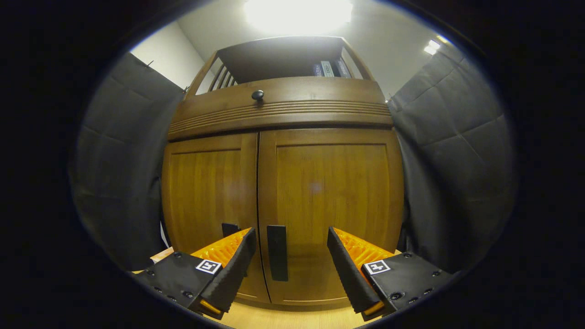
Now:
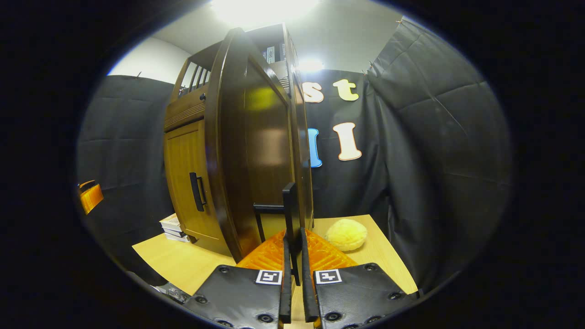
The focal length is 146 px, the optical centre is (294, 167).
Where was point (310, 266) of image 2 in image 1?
on the gripper
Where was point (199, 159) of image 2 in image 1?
[242, 197]
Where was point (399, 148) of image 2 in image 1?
[420, 183]
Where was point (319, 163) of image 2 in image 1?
hidden
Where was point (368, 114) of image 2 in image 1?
hidden
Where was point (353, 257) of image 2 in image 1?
hidden
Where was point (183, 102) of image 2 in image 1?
[212, 97]
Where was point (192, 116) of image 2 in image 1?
[232, 120]
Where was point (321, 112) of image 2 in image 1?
hidden
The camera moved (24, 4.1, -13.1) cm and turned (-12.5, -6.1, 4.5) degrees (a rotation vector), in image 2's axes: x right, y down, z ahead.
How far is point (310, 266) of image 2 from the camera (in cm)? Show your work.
Same point in image 1: it moves with the camera, so can't triangulate
Estimated depth ≈ 7.8 cm
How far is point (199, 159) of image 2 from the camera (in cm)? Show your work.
Same point in image 1: (242, 197)
Lens distortion: too large to triangulate
Estimated depth ≈ 40.6 cm
